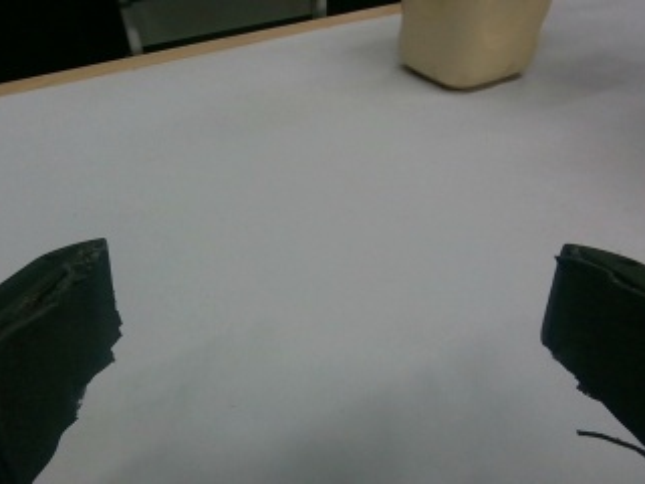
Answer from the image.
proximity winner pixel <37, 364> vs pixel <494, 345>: Pixel <37, 364>
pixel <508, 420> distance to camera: 14.6 centimeters
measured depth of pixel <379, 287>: 18.8 centimeters
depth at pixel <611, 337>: 7.9 centimeters
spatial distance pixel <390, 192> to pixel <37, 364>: 19.8 centimeters
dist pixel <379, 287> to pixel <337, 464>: 7.5 centimeters
